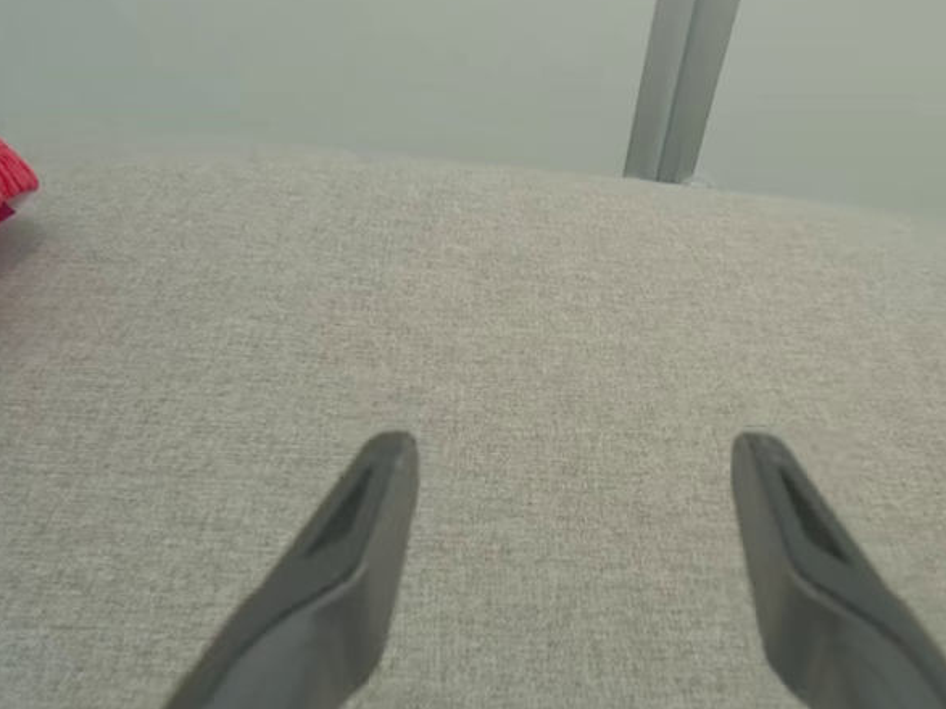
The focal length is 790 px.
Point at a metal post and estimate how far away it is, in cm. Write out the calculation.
Position in the image: (703, 4)
Edges: (654, 8), (733, 26)
Apparent size = sqrt((733 - 654)**2 + (26 - 8)**2) = 81 px
True size ~ 7.0 cm
Distance = focal length * true size / apparent size = 790 * 7.0 / 81 = 68.3 cm
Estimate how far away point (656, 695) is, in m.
0.17
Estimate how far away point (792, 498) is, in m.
0.09
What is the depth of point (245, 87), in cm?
64.9
